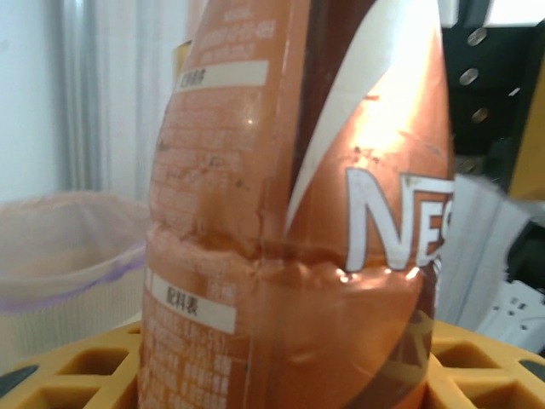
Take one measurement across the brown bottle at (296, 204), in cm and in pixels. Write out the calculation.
Real size ≈ 5.6 cm
Edge pixels: (150, 204), (451, 204)
Apparent size = 451 − 150 = 301 px
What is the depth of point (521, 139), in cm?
12.6
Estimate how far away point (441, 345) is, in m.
0.07
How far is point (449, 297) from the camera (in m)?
0.70
